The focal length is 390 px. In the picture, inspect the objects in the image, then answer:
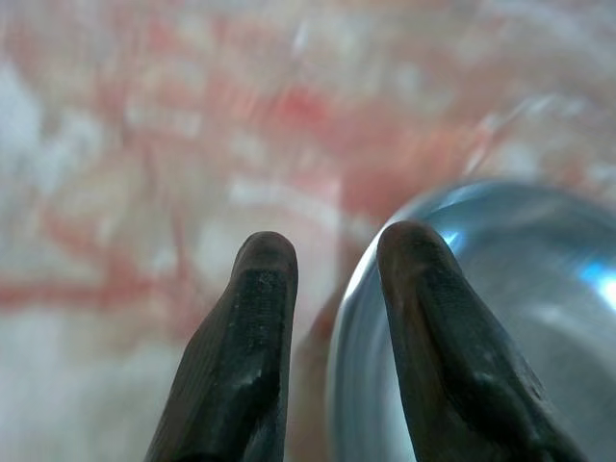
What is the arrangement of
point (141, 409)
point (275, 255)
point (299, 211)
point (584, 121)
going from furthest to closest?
1. point (584, 121)
2. point (299, 211)
3. point (141, 409)
4. point (275, 255)

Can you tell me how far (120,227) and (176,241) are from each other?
0.02 m

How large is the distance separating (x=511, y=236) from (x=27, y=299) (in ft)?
0.63

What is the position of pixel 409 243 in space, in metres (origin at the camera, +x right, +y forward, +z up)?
(0.022, 0.087, -0.002)

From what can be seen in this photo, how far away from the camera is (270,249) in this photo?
3.40 inches

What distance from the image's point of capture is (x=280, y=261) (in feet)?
0.27

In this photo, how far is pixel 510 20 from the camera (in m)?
0.33

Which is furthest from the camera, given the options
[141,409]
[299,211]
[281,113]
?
[281,113]

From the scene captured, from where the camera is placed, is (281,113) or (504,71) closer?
(281,113)

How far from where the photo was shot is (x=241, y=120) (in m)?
0.19

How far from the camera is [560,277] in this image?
17.5 centimetres

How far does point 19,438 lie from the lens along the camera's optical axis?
0.354ft

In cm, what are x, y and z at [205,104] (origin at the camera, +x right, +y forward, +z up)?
(-5.3, 19.2, 6.3)

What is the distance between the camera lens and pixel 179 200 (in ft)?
0.52

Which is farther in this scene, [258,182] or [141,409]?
[258,182]

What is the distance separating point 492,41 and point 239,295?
0.32 metres

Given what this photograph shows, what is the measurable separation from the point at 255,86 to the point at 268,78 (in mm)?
10

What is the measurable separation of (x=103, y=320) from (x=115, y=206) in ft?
0.15

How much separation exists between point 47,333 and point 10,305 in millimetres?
16

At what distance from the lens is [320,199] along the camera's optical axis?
17.7 centimetres

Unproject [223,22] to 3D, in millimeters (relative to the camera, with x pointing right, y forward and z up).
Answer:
(-54, 230, 125)

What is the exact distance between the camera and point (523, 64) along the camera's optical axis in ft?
0.96

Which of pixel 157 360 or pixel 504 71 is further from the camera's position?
pixel 504 71
